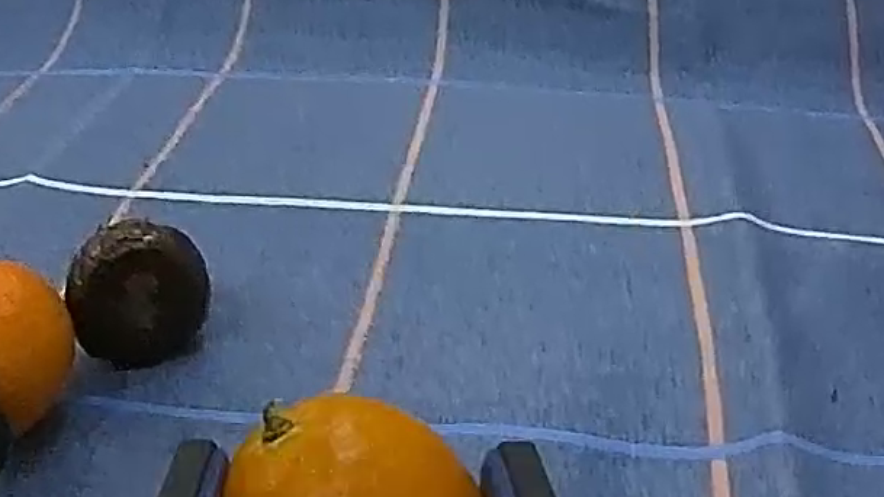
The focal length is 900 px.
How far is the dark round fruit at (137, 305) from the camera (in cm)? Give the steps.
Physical span ≈ 3.8 cm
Edges: (137, 220), (137, 366)
Span in pixels = 366 - 220 = 146 px
Distance from the camera = focal length × physical span / span in pixels = 900 × 3.8 / 146 = 23.4 cm
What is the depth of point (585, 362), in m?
0.215
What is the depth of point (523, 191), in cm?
28.3
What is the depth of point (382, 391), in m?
0.213
